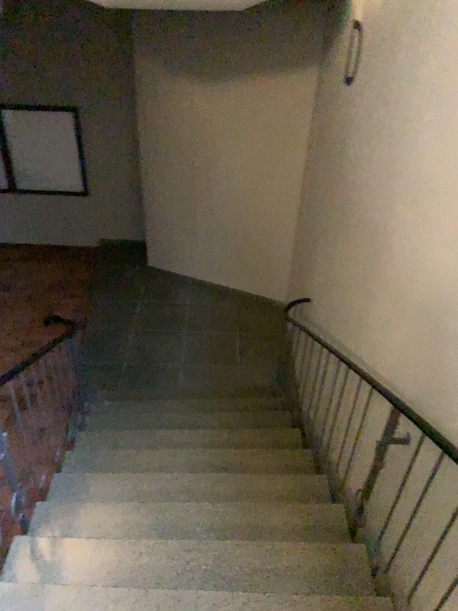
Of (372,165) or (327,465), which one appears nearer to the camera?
(372,165)

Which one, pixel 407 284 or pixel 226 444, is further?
pixel 226 444

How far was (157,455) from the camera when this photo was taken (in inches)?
130

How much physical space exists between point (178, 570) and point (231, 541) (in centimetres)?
31

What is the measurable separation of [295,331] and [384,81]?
7.69 ft

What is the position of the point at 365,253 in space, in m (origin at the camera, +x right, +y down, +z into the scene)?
(0.78, -0.26, 2.89)

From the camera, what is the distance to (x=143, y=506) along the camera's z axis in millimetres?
2691

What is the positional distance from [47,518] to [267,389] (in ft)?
9.13

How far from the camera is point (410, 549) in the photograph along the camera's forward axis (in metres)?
2.08

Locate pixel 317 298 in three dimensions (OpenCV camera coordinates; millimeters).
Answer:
(703, -5, 4000)

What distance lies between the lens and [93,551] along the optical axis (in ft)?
7.50

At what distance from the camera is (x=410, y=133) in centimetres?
234

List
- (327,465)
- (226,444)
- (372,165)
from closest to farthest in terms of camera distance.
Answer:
(372,165) < (327,465) < (226,444)

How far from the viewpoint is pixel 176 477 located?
118 inches

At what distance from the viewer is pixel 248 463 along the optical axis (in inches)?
126

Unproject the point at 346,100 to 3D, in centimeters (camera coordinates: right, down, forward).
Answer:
(80, -135, 346)

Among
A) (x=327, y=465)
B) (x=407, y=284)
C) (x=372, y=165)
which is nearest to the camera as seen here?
(x=407, y=284)

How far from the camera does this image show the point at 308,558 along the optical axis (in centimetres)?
232

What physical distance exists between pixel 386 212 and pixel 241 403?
244 centimetres

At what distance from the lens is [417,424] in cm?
202

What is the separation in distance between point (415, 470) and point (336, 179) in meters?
2.15

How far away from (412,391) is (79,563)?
1.63m

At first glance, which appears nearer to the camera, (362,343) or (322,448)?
(362,343)
